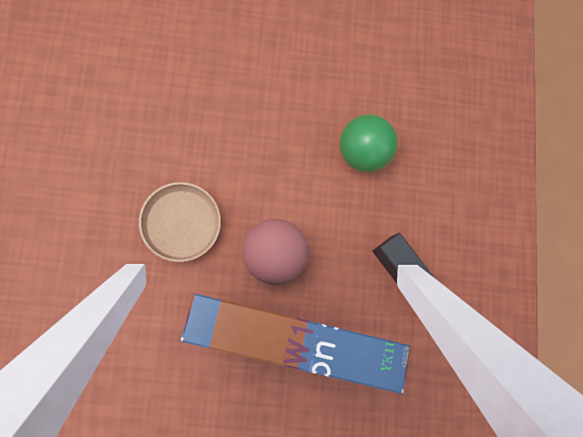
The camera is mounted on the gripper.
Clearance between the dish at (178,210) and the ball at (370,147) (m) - 0.093 metres
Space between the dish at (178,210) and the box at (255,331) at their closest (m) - 0.028 metres
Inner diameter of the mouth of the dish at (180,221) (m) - 0.051 metres
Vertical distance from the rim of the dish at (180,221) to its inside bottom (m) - 0.009 metres
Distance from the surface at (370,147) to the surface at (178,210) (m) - 0.136 metres
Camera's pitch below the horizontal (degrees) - 77 deg
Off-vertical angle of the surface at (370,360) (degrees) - 90 deg
